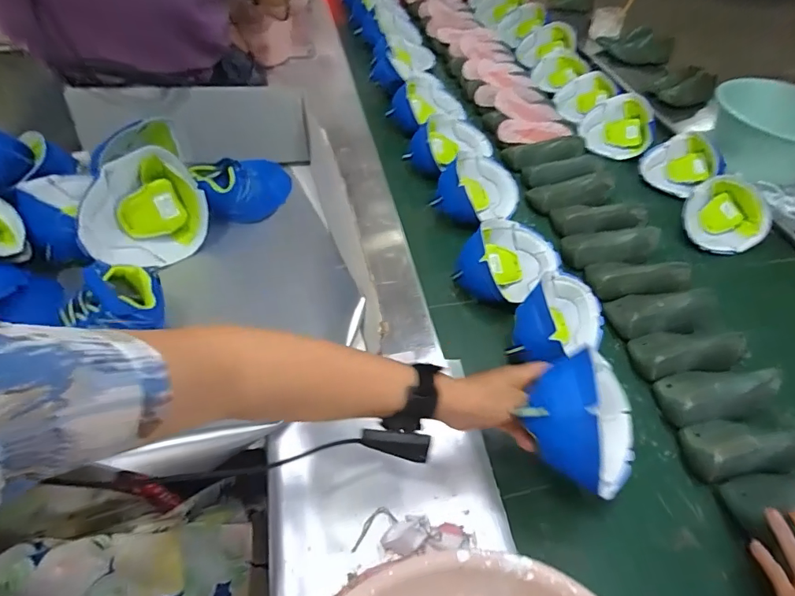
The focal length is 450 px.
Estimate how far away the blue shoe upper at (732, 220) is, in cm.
91.7
